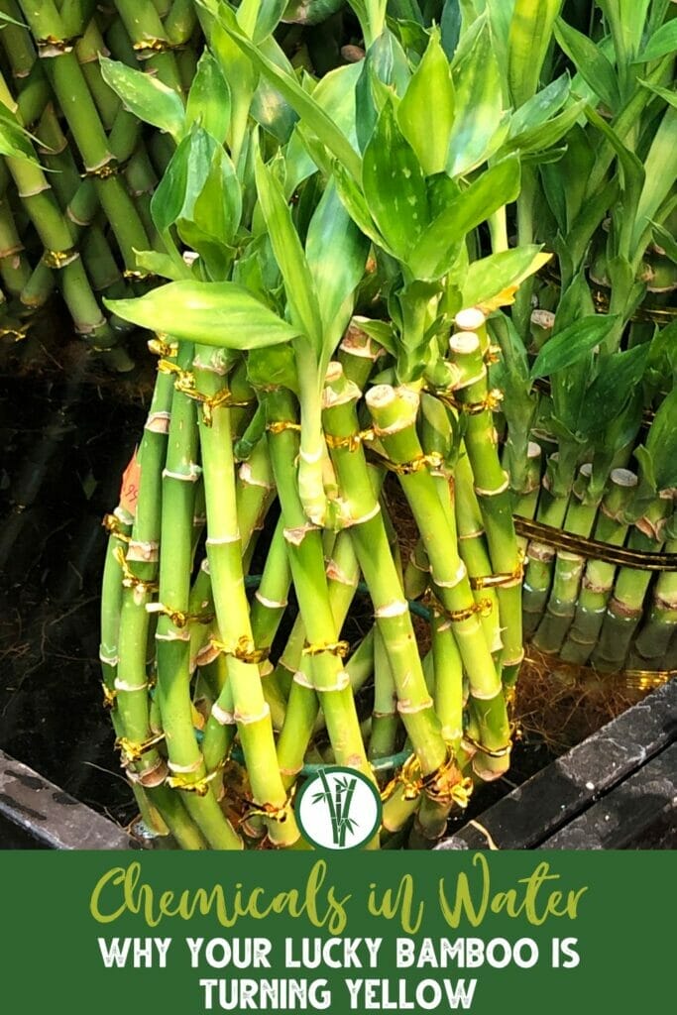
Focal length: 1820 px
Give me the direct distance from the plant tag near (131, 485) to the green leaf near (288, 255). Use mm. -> 180 millimetres.
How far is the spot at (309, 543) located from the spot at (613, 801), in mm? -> 212 millimetres.
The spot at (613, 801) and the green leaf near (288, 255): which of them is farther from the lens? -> The spot at (613, 801).
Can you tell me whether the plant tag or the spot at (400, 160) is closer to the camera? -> The spot at (400, 160).
